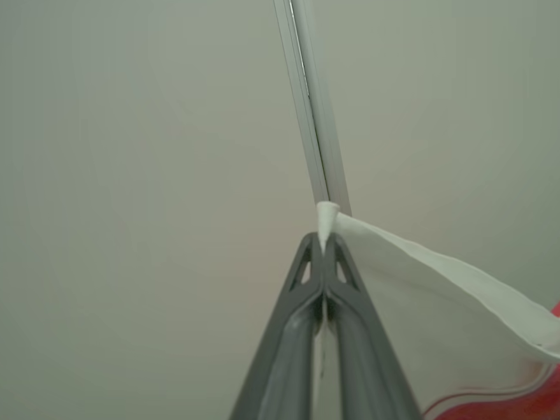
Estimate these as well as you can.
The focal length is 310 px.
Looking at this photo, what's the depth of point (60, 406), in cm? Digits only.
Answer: 49.7
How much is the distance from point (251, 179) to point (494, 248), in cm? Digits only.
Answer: 58.9
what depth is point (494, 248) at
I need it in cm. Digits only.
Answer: 67.6
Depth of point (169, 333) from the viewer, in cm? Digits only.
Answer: 53.1
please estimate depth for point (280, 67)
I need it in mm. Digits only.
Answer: 565
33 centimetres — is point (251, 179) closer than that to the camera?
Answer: no
